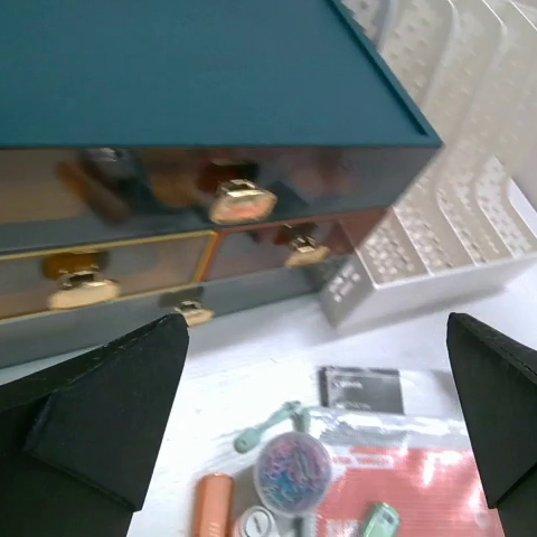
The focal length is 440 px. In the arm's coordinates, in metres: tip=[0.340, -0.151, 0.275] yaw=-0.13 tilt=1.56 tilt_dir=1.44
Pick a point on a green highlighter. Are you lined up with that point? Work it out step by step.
Green highlighter: pixel (384, 520)
Going straight down, the gripper lands at: (179, 487)
Offset right in the image ≈ 0.171 m
Offset up in the image ≈ -0.015 m
Image right, in the arm's axes = (cos(yaw), sin(yaw)) = (cos(-0.13), sin(-0.13)) = (0.992, -0.130)
Image up, in the arm's axes = (-sin(yaw), cos(yaw)) = (0.130, 0.992)
Move = offset right · image right + offset up · image up = 0.171 · (0.992, -0.130) + (-0.015) · (0.130, 0.992) = (0.168, -0.037) m
Goal = tip + move = (0.340, -0.151) + (0.168, -0.037) = (0.508, -0.188) m
Length of the move = √(0.168² + (-0.037)²) = 0.172 m
Lined up (within 0.02 m)? 0.172 ≥ 0.02, so no
